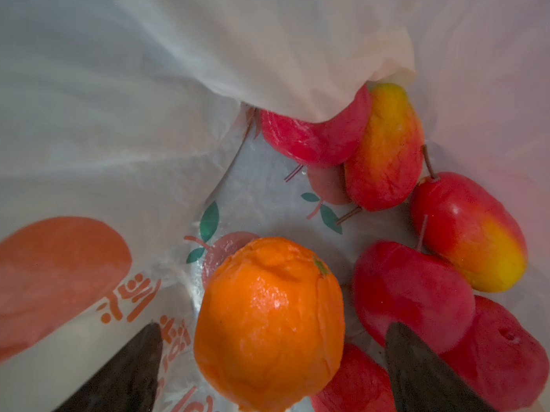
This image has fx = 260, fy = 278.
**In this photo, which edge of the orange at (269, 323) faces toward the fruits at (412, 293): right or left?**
right

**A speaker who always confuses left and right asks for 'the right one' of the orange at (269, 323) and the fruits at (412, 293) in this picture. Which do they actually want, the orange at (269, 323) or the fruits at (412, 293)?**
the orange

